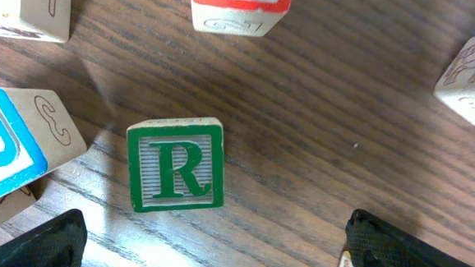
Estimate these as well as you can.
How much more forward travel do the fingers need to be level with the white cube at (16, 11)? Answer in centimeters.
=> Approx. 1.3 cm
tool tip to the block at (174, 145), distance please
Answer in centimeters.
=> Approx. 3.4 cm
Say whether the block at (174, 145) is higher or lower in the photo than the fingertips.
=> Higher
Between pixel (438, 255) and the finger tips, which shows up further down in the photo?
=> Pixel (438, 255)
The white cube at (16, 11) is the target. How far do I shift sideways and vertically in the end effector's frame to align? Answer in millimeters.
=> Left by 56 mm, then up by 70 mm
